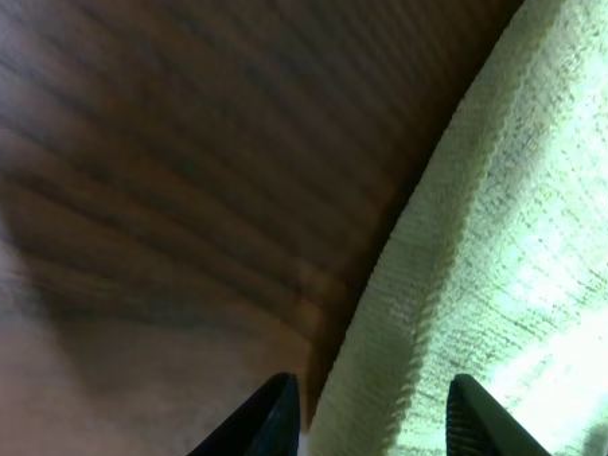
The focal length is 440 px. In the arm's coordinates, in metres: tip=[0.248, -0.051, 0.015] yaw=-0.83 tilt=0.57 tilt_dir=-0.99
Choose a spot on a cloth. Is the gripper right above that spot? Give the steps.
Cloth: at (603, 195)
Going straight down, the gripper lands at: (305, 316)
Offset right in the picture ≈ 0.116 m
Offset up in the picture ≈ 0.012 m
Picture right, in the arm's axes = (cos(yaw), sin(yaw)) = (cos(-0.83), sin(-0.83)) = (0.675, -0.738)
Picture up, in the arm's axes = (-sin(yaw), cos(yaw)) = (0.738, 0.675)
Move = offset right · picture right + offset up · picture up = 0.116 · (0.675, -0.738) + 0.012 · (0.738, 0.675) = (0.087, -0.078) m
New position = tip + move = (0.248, -0.051) + (0.087, -0.078) = (0.335, -0.129) m
Distance to move = √(0.087² + (-0.078)²) = 0.117 m
Lined up (within 0.02 m)? 0.117 ≥ 0.02, so no
